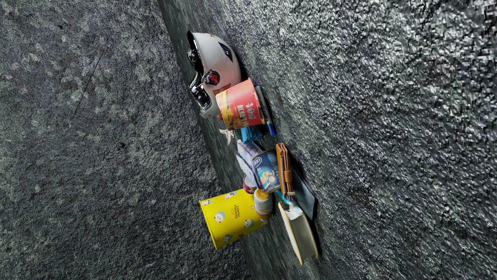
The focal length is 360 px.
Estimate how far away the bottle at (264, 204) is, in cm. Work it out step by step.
Opposite edges: (262, 189), (264, 221)
Real size ≈ 11.9 cm
Apparent size = √((264 − 262)² + (221 − 189)²) = 32 px
Distance from the camera = focal length × real size / apparent size = 360 × 11.9 / 32 = 133.9 cm
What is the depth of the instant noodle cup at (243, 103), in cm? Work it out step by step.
Opposite edges: (235, 84), (251, 126)
Real size ≈ 12.4 cm
Apparent size = √((251 − 235)² + (126 − 84)²) = 45 px
Distance from the camera = focal length × real size / apparent size = 360 × 12.4 / 45 = 99.2 cm
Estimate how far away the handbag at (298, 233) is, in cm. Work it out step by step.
Opposite edges: (280, 201), (302, 264)
Real size ≈ 19.5 cm
Apparent size = √((302 − 280)² + (264 − 201)²) = 67 px
Distance from the camera = focal length × real size / apparent size = 360 × 19.5 / 67 = 104.8 cm
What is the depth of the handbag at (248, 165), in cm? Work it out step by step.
Opposite edges: (254, 142), (255, 185)
Real size ≈ 15.1 cm
Apparent size = √((255 − 254)² + (185 − 142)²) = 43 px
Distance from the camera = focal length × real size / apparent size = 360 × 15.1 / 43 = 126.4 cm
